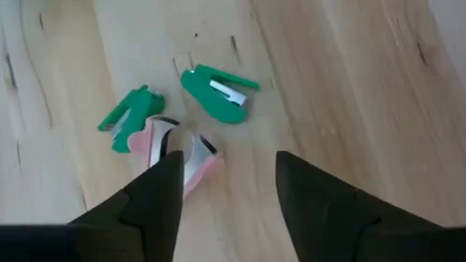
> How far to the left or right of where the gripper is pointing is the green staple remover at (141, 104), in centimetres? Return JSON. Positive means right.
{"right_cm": -4}
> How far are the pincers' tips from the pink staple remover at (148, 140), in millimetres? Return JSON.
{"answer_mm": 64}
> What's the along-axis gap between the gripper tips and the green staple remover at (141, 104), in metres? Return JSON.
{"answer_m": 0.06}
